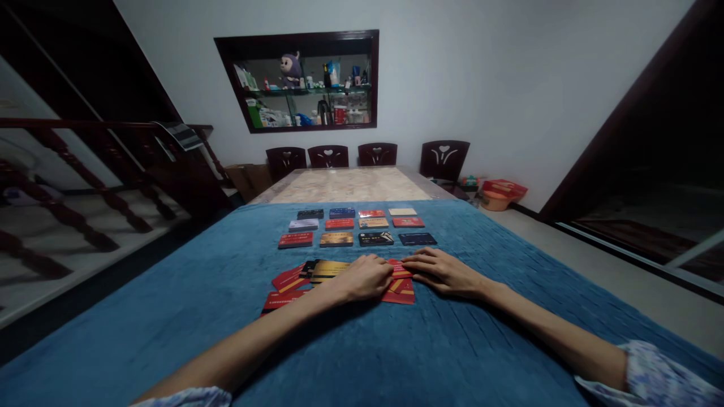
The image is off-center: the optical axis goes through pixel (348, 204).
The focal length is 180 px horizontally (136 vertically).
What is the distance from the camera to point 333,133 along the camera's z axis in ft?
6.165

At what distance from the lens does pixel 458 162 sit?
172.5cm

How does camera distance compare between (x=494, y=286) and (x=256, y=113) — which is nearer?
(x=494, y=286)

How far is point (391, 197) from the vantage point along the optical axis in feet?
2.533

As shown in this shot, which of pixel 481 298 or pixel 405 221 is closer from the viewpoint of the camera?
pixel 481 298

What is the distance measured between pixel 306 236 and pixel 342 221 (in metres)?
0.130

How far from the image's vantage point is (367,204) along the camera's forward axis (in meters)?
0.707

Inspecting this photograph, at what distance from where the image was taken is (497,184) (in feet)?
6.325

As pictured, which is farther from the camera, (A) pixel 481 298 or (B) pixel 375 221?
(B) pixel 375 221

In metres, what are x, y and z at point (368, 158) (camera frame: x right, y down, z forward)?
(0.208, -0.647, 1.896)

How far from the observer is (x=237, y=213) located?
27.65 inches

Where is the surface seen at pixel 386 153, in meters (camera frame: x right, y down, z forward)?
(0.395, -0.707, 1.892)

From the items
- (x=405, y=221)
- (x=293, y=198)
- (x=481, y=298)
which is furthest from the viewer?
(x=293, y=198)

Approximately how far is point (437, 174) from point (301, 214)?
174.7 centimetres

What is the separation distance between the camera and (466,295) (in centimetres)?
28.9

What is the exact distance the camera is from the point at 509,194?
1.868 m

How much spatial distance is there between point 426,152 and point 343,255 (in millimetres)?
1851

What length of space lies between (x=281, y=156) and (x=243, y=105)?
0.666 meters

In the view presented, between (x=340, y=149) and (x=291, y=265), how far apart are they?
67.80 inches

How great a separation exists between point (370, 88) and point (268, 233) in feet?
6.421

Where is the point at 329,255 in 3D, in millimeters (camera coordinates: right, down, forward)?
(-47, 165, 429)

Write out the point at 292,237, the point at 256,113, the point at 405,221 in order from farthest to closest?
the point at 256,113 → the point at 405,221 → the point at 292,237

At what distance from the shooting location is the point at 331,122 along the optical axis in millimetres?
1843
